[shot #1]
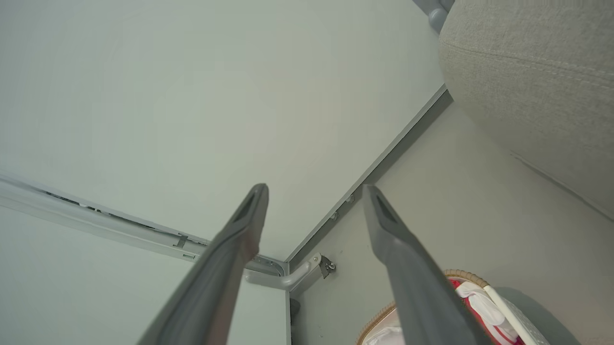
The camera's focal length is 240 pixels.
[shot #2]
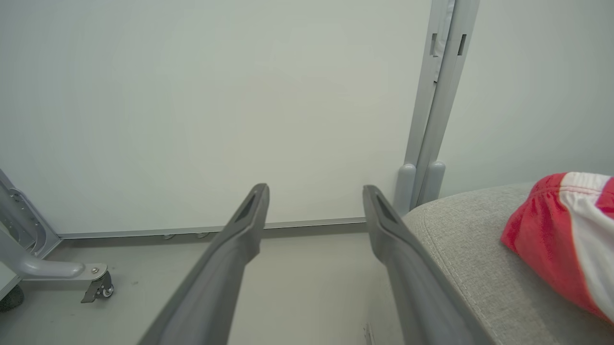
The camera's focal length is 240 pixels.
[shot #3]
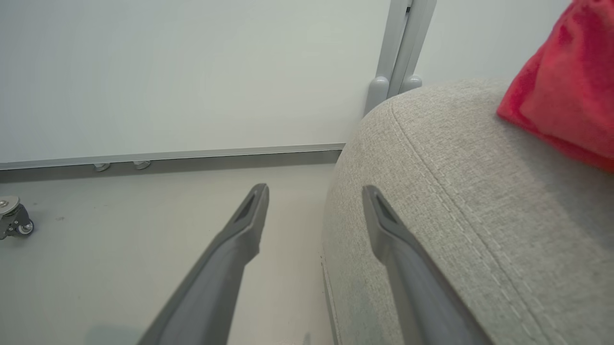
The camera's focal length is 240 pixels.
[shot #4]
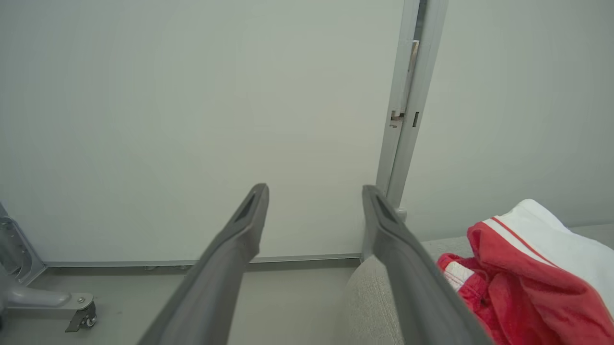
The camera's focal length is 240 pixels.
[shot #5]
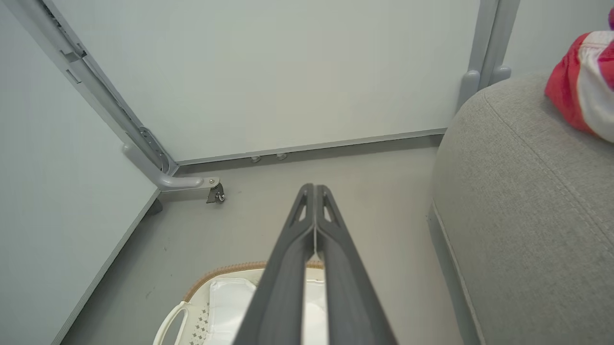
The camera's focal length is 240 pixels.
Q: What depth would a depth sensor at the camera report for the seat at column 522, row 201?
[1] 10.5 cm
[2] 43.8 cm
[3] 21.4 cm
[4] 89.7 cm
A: 3
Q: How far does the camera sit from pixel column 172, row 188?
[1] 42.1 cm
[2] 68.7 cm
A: 2
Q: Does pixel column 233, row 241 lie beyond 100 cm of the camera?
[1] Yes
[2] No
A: 2
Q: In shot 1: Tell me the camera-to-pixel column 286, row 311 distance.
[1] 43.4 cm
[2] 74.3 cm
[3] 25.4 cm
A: 2
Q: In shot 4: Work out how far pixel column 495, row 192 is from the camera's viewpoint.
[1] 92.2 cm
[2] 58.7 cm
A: 2
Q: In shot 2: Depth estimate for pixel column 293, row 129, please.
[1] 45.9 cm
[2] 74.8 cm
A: 1
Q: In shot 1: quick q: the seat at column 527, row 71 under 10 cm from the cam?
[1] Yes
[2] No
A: 2
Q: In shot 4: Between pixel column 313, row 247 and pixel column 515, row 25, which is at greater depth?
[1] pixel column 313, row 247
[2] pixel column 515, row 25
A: 1
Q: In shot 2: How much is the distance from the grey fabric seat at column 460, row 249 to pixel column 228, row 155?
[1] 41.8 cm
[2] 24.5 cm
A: 1
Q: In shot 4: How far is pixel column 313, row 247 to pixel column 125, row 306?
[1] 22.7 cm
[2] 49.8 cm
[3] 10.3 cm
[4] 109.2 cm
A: 2
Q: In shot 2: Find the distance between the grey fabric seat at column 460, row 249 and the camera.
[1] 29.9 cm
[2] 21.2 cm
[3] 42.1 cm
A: 2
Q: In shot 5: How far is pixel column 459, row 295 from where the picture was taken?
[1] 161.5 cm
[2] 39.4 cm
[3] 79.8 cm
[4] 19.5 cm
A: 2
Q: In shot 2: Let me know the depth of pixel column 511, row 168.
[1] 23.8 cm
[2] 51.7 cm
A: 2
